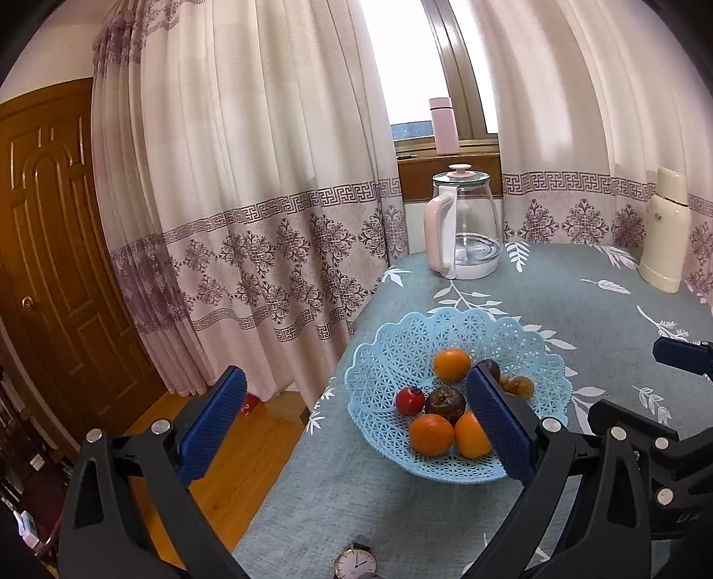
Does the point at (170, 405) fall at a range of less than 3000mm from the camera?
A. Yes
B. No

A

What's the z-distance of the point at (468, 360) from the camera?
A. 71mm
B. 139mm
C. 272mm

C

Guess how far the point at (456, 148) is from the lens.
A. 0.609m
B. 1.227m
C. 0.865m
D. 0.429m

A

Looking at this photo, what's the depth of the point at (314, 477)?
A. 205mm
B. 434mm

A

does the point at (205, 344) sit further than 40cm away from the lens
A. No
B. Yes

B

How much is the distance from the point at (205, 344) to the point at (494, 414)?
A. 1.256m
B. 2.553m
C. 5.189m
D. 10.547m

A

